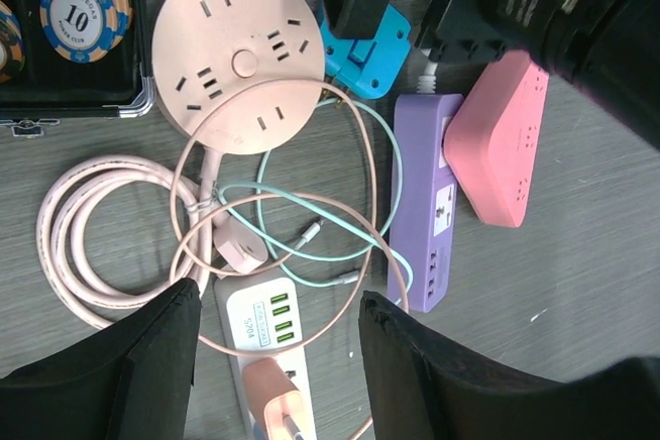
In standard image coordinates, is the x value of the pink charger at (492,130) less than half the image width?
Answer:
no
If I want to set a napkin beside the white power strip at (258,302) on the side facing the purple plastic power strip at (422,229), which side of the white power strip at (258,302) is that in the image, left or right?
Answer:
right
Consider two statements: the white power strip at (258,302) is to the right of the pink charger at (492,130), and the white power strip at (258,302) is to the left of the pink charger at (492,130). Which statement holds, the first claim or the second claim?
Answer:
the second claim
